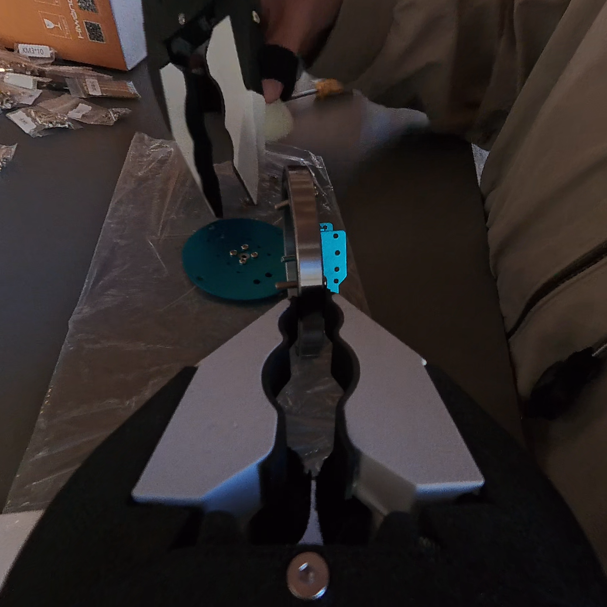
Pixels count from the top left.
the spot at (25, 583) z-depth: 0.05 m.
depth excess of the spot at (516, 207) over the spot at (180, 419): 0.16 m.
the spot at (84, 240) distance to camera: 0.24 m.
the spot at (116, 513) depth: 0.06 m.
